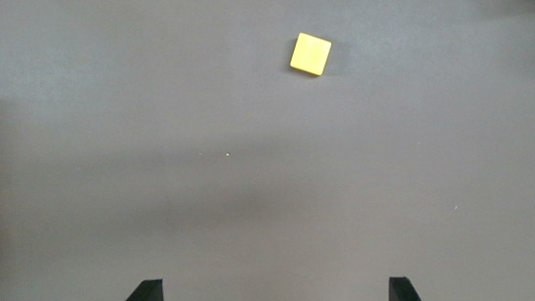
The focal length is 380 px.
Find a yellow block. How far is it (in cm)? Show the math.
Pixel: (312, 50)
Opposite edges: (305, 70), (316, 37)
Span in pixels = √((316 − 305)² + (70 − 37)²) = 35 px
True span ≈ 5.0 cm
Distance from the camera = focal length × true span / span in pixels = 380 × 5.0 / 35 = 54.3 cm
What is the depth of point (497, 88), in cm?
61.0
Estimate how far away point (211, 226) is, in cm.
65.5
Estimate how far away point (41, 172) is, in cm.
64.3
